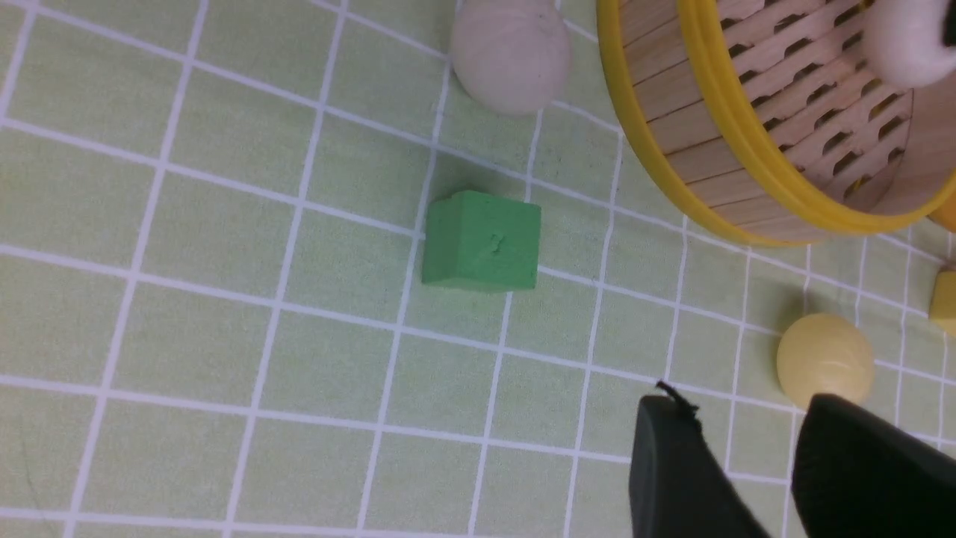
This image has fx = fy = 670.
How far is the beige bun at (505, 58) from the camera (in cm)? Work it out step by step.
Actual size ≈ 5.0 cm
Endpoints: (450, 58), (570, 58)
Size in the image = 570 - 450 = 120 px
Distance = focal length · actual size / size in the image = 670 · 5.0 / 120 = 27.9 cm
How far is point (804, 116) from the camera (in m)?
0.36
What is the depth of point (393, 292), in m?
0.28
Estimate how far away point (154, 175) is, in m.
0.24
